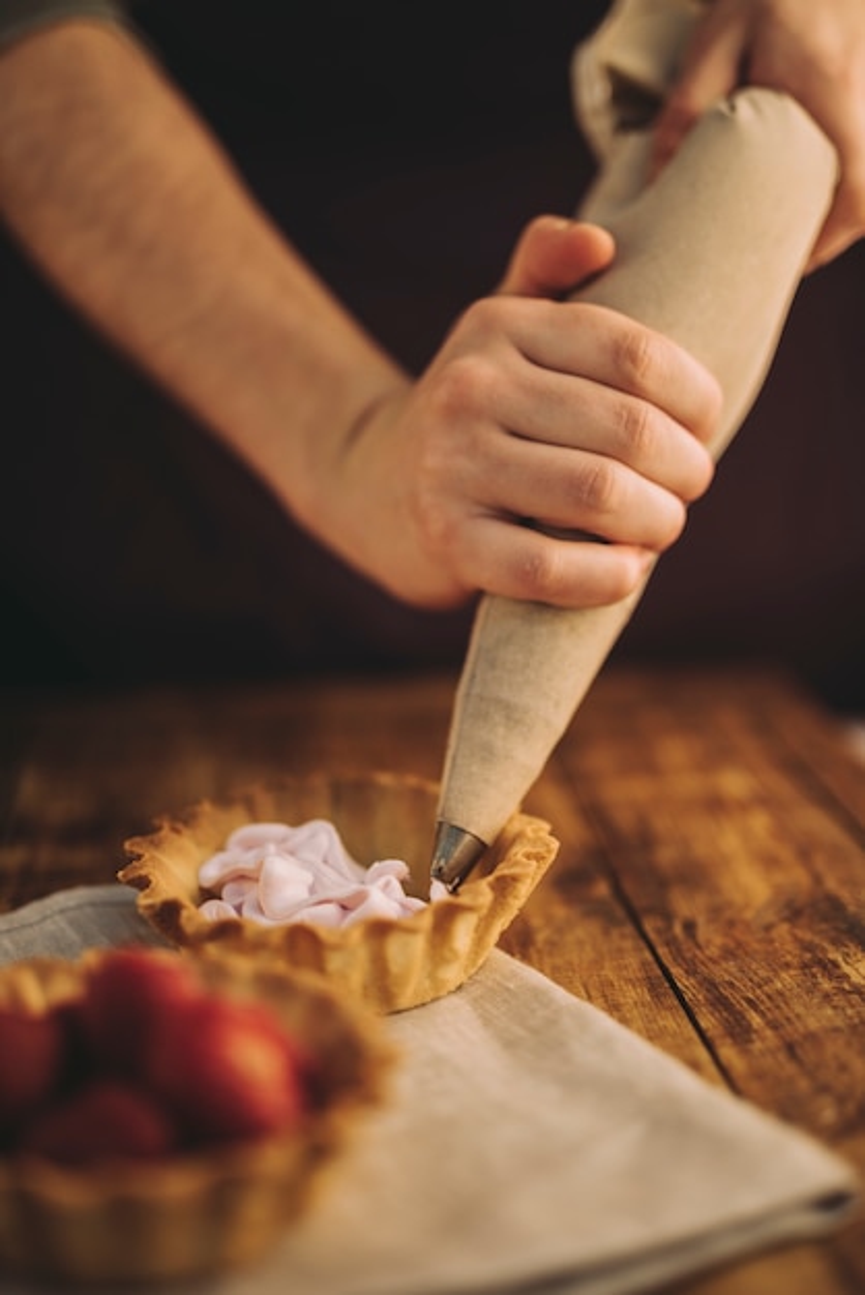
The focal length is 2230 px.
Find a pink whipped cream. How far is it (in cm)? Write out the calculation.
Pixel: (303, 878)
Opposite edges: (199, 869), (445, 892)
Size in pixels = sqrt((445 - 199)**2 + (892 - 869)**2) = 247 px
Actual size ~ 6.7 cm
Distance from the camera = focal length * actual size / size in pixels = 2230 * 6.7 / 247 = 60.5 cm
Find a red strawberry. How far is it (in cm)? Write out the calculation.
Pixel: (226, 1070)
Opposite edges: (160, 1033), (303, 1109)
Size in pixels = sqrt((303 - 160)**2 + (1109 - 1033)**2) = 162 px
Actual size ~ 3.4 cm
Distance from the camera = focal length * actual size / size in pixels = 2230 * 3.4 / 162 = 46.8 cm
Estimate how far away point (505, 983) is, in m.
0.591
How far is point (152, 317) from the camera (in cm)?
80.1
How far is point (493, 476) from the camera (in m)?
0.646
